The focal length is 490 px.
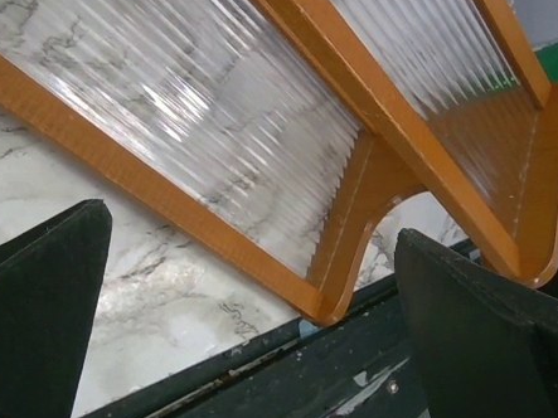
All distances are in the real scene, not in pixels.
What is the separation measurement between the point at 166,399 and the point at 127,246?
9.9 cm

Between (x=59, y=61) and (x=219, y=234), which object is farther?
(x=219, y=234)

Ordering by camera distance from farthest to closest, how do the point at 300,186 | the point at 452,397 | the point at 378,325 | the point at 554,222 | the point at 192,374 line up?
the point at 378,325, the point at 300,186, the point at 192,374, the point at 554,222, the point at 452,397

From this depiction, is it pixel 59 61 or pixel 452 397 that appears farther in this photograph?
pixel 59 61

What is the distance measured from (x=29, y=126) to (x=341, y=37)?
0.15 m

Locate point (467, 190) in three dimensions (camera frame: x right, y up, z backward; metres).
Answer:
(0.093, 0.009, -0.245)

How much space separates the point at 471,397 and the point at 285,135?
0.985 feet

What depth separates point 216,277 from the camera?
1.086 ft

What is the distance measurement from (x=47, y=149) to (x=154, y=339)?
12.7 centimetres

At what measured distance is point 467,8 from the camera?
10.48 inches

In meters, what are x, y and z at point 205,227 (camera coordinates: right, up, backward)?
(-0.044, -0.011, -0.299)

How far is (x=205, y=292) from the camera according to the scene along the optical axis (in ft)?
1.07

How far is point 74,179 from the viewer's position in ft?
0.88

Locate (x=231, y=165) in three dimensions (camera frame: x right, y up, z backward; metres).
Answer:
(-0.033, 0.030, -0.340)

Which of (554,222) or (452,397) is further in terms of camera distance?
(554,222)

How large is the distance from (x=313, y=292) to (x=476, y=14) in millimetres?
210

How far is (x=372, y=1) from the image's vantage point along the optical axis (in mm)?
201

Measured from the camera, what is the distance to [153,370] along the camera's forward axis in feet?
0.97

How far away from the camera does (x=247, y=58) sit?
0.36 meters

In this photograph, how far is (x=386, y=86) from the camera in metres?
0.20

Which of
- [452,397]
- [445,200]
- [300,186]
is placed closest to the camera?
[452,397]

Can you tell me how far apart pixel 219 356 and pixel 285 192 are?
0.13m

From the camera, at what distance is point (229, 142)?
34.1cm
